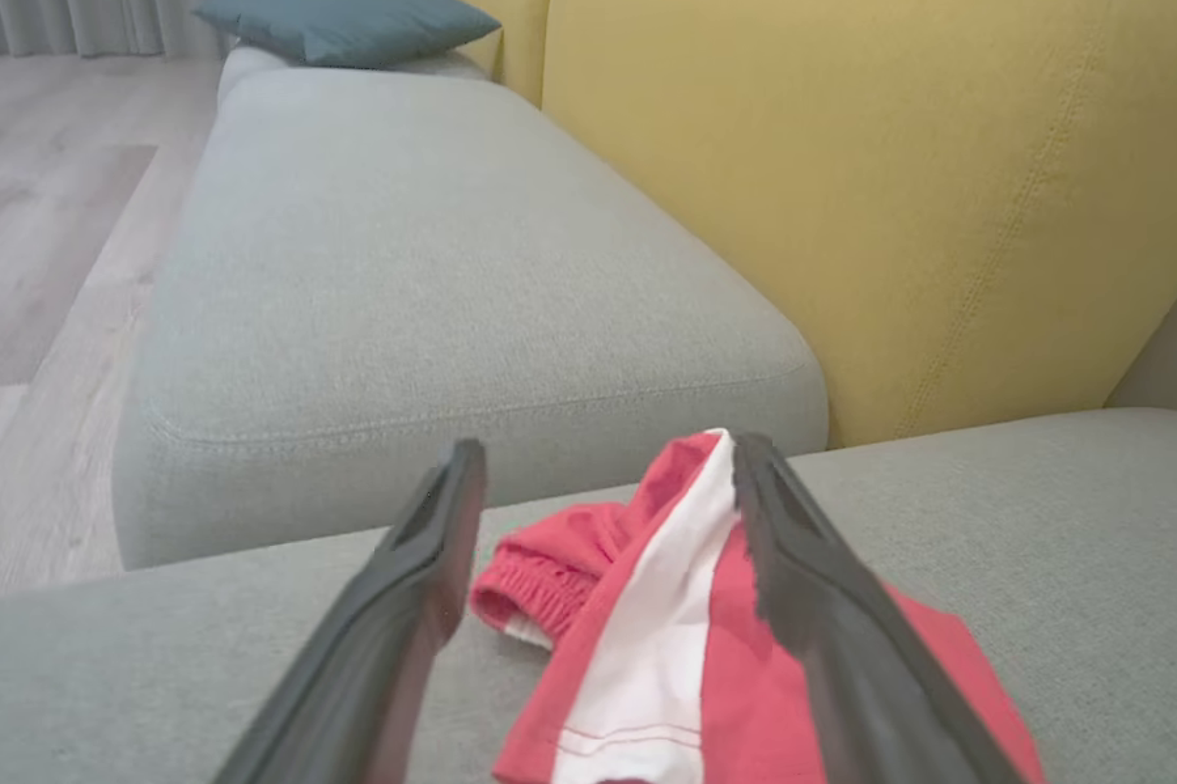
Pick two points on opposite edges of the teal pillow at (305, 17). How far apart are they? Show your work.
True size ≈ 65.1 cm
Opposite edges: (195, 13), (500, 25)
Apparent size = √((500 - 195)² + (25 - 13)²) = 305 px
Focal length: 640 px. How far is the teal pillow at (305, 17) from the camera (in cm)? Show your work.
Depth = focal length × true size / apparent size = 640 × 65.1 / 305 = 136.6 cm
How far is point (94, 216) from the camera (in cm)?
135.3
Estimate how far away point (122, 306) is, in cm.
108.5
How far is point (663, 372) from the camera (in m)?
0.500
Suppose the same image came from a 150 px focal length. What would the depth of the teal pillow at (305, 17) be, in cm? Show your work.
Depth = focal length × true size / apparent size = 150 × 65.1 / 305 = 32.0 cm
